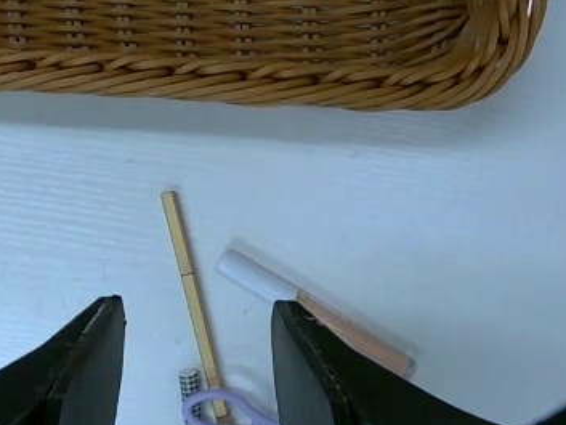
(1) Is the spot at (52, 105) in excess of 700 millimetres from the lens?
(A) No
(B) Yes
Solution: A
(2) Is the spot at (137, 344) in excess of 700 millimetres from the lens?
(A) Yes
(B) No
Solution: B
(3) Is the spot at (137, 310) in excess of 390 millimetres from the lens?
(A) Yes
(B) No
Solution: B
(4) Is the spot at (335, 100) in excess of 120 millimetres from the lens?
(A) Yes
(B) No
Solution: A
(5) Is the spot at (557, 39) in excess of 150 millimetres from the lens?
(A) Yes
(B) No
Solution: A
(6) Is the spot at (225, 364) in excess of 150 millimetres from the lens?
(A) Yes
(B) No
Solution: A
